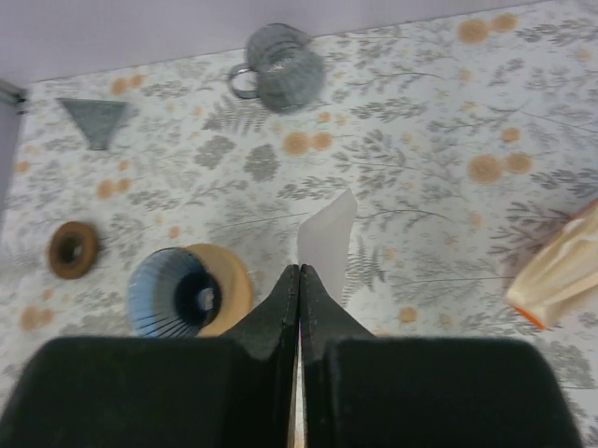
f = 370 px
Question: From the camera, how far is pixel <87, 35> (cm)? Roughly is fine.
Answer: 60

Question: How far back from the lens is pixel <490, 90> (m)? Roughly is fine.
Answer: 0.48

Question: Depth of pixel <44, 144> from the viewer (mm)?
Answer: 716

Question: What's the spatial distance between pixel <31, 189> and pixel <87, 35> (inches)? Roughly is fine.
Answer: 12

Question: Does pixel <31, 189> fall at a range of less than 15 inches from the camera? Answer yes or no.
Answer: No

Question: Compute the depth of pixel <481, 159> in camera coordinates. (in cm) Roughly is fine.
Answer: 47

